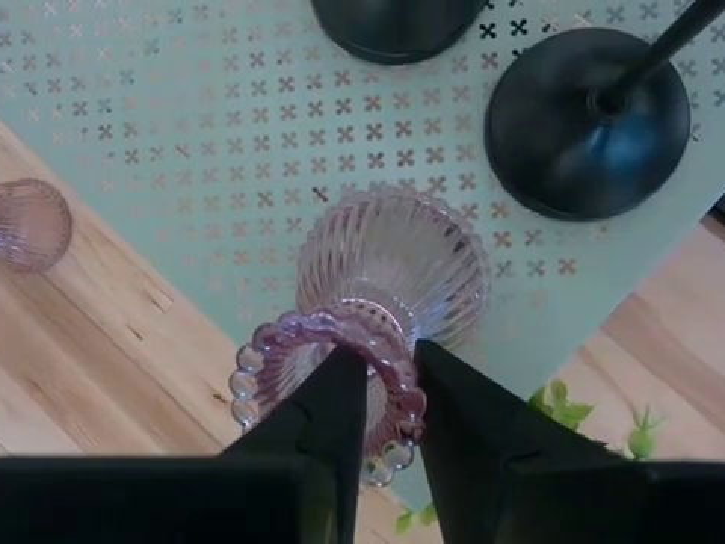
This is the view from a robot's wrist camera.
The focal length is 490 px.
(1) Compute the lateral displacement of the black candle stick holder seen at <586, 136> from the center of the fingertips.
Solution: right 2.6 in
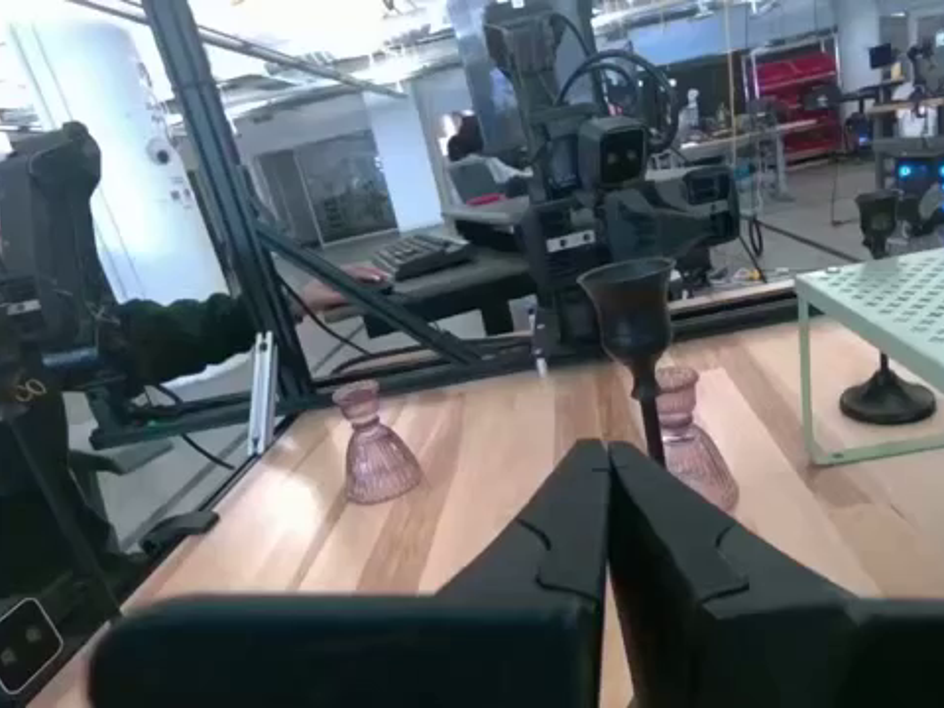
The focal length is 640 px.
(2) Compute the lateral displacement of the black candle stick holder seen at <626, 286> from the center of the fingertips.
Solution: right 0.5 in
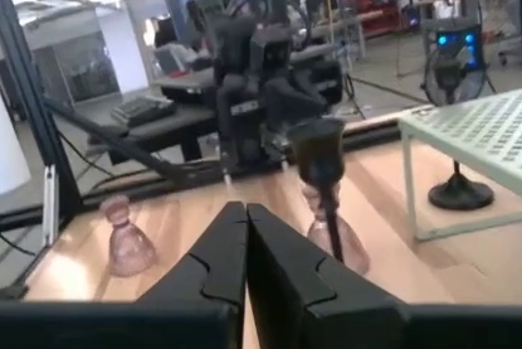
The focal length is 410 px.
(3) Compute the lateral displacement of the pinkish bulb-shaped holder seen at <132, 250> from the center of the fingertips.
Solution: left 4.3 in
